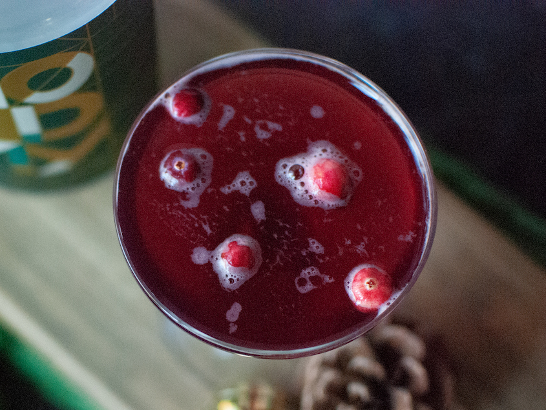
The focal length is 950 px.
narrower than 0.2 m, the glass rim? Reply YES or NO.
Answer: YES
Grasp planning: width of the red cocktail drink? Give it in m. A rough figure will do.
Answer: 0.09
